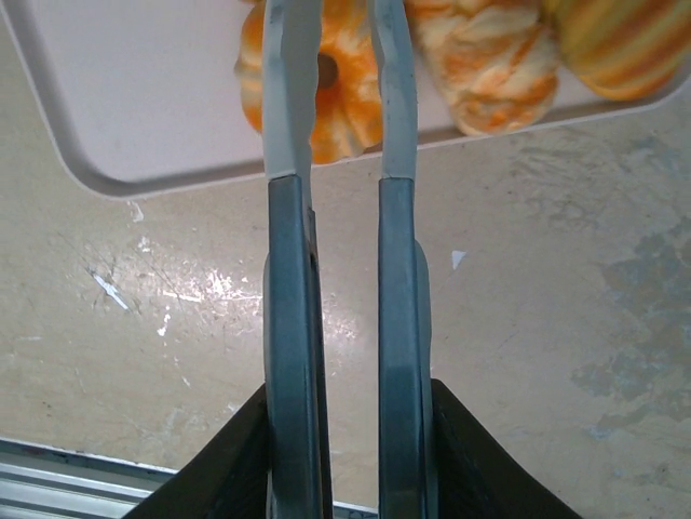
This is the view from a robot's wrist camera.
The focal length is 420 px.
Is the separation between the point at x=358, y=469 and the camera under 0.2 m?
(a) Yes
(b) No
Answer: (b) No
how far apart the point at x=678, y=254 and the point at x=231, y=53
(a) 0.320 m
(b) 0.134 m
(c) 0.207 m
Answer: (a) 0.320 m
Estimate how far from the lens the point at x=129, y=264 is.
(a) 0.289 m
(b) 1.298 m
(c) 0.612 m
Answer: (a) 0.289 m
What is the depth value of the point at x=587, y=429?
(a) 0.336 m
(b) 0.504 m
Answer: (a) 0.336 m
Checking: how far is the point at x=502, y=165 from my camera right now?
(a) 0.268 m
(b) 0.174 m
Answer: (a) 0.268 m
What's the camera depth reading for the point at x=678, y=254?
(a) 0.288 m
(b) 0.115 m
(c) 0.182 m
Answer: (a) 0.288 m
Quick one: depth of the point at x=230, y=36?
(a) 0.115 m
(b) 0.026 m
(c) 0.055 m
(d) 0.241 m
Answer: (d) 0.241 m
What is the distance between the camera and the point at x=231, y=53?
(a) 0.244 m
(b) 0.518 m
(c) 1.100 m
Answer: (a) 0.244 m
